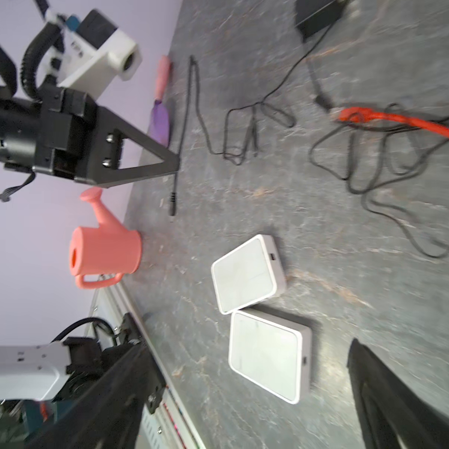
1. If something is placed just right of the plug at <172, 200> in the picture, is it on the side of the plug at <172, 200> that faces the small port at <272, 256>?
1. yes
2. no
1
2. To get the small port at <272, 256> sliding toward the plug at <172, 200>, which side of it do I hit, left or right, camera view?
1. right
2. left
1
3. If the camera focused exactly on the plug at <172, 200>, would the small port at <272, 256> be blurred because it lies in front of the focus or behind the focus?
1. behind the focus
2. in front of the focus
2
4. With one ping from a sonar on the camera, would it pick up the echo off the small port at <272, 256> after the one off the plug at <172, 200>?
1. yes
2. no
2
